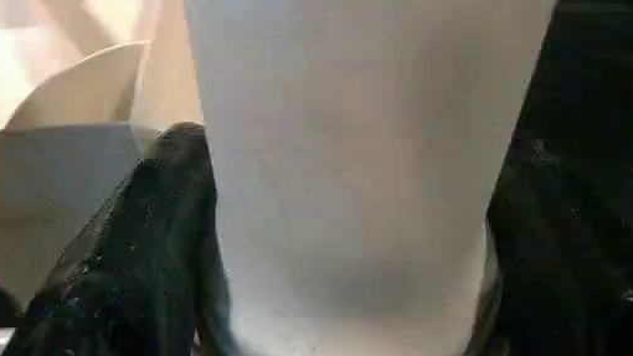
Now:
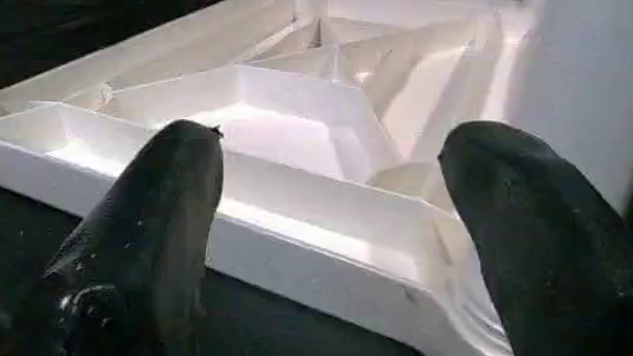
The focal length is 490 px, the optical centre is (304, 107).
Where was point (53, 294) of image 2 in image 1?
on the gripper
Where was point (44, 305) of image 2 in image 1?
on the gripper
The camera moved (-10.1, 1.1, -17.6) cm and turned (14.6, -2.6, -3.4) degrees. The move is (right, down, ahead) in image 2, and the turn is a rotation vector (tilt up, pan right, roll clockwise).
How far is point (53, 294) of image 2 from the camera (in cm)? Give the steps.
In image 1: it moves with the camera, so can't triangulate
Depth by eye ≈ 5.8 cm
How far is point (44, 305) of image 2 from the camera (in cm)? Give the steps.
In image 1: it moves with the camera, so can't triangulate
Depth by eye ≈ 5.7 cm
